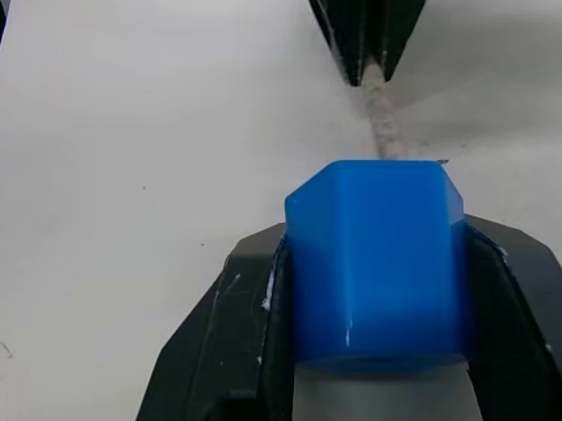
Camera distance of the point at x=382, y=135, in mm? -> 108 mm
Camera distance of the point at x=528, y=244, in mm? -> 74 mm
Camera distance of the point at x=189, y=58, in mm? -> 130 mm
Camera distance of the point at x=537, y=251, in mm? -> 73 mm
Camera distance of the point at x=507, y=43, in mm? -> 120 mm
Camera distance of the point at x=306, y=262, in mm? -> 82 mm
